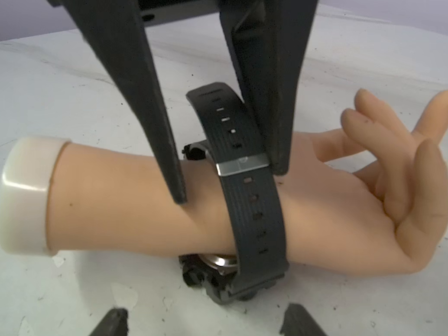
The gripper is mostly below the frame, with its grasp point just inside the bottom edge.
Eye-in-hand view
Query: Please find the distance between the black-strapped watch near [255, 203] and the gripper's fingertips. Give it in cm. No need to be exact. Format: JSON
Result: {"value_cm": 4}
